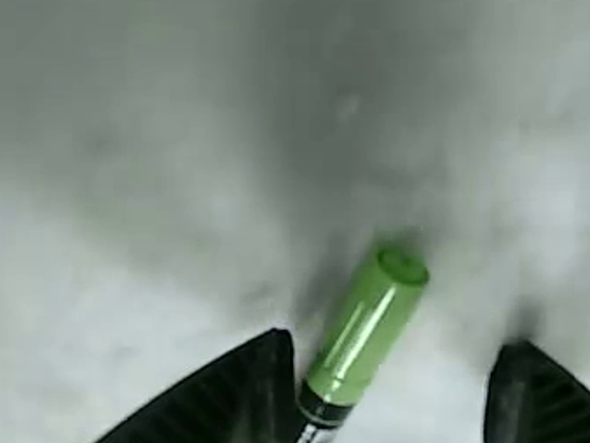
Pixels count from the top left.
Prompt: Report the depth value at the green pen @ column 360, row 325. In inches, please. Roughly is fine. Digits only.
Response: 5

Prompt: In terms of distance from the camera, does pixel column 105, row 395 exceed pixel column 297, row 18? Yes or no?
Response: Yes.

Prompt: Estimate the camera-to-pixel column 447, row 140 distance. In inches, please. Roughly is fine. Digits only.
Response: 4

